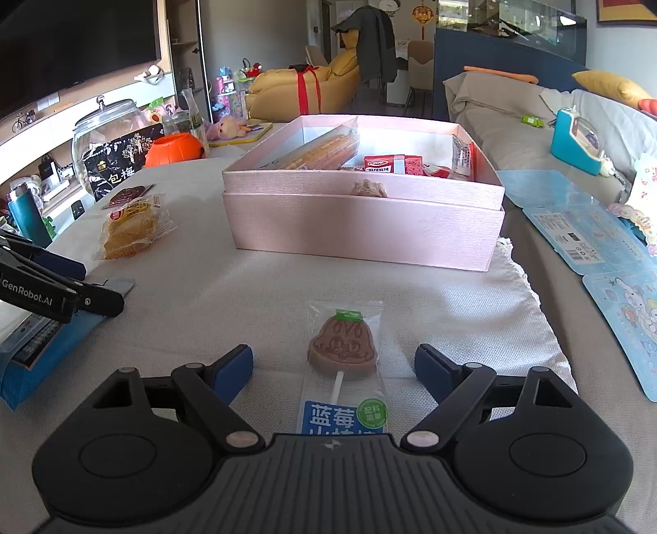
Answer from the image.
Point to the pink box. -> (361, 230)
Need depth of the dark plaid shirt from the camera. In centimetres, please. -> not in this picture
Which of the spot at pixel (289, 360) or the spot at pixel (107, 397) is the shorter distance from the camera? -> spot at pixel (107, 397)
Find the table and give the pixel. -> (472, 325)
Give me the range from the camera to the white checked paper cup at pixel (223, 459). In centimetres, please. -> no white checked paper cup in view
